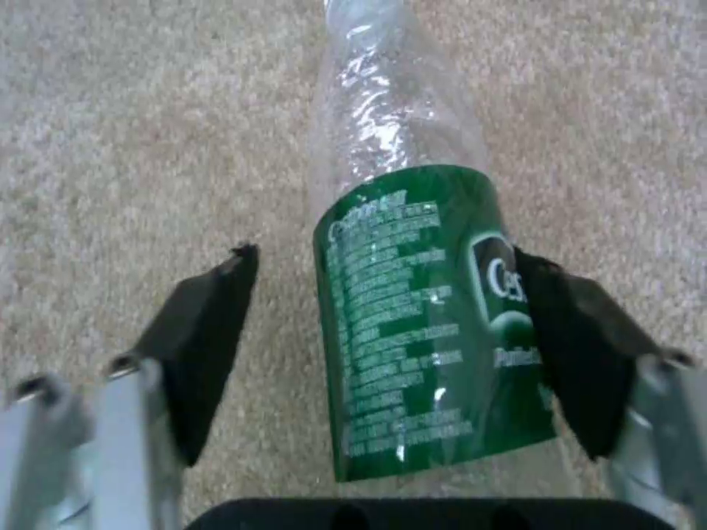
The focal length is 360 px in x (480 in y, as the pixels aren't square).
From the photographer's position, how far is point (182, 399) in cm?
8.1

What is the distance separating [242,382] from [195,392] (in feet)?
0.17

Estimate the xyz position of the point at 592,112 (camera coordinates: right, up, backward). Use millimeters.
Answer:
(103, 49, -153)

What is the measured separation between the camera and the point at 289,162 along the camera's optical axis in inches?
6.23

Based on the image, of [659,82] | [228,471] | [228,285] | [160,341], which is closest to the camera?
[160,341]

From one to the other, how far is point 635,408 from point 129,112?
8.24 inches

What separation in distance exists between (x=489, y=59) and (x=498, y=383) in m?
0.13

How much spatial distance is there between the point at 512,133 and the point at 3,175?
0.766 feet

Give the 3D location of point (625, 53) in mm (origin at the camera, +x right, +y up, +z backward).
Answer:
(121, 71, -159)

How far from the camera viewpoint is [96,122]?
171 mm

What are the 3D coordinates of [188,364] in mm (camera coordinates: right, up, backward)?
(-39, -18, -84)

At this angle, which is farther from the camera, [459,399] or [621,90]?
[621,90]

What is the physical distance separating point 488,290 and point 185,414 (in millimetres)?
73

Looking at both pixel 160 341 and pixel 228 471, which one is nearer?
pixel 160 341

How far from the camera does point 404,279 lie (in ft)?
0.27

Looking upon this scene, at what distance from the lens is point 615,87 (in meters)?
0.15

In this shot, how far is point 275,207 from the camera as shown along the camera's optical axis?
0.15 metres

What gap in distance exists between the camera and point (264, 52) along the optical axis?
17.3 cm

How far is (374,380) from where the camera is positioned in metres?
0.08

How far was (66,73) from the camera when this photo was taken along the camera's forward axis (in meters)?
0.18

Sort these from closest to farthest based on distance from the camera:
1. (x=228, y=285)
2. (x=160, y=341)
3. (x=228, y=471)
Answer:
1. (x=160, y=341)
2. (x=228, y=285)
3. (x=228, y=471)

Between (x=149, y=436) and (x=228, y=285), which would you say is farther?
(x=228, y=285)

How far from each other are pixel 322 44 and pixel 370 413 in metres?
0.14
